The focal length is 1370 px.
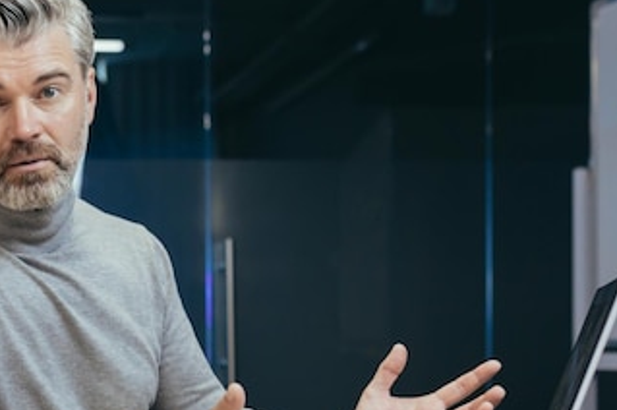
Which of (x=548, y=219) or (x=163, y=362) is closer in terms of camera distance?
(x=163, y=362)

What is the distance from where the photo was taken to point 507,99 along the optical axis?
450 centimetres

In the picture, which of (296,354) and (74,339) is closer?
(74,339)

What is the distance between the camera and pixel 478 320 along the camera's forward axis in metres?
4.45

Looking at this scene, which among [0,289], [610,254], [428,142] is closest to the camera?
[0,289]

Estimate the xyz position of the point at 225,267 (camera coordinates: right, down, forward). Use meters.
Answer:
(-0.26, 0.20, 4.30)

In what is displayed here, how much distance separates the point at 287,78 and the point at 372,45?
0.29m

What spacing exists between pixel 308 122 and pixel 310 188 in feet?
0.69

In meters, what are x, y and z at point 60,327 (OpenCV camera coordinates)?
(-0.31, 0.16, 1.73)

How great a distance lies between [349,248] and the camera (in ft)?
14.4

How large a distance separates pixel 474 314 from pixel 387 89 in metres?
0.78

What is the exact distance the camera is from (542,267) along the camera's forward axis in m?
4.50

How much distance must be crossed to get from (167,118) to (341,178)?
1.93 feet

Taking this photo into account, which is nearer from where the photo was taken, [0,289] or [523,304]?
[0,289]

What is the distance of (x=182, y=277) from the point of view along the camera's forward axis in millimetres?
4299

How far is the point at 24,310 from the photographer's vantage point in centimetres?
169

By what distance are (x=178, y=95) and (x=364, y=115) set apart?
23.6 inches

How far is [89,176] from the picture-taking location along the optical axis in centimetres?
425

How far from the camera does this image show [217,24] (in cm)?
435

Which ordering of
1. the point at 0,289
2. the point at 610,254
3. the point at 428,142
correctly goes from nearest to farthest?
the point at 0,289, the point at 610,254, the point at 428,142

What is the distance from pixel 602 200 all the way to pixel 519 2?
97 cm

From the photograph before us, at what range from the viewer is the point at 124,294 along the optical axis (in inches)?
71.5

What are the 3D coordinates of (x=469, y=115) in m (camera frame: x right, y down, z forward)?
(0.52, -0.29, 4.48)
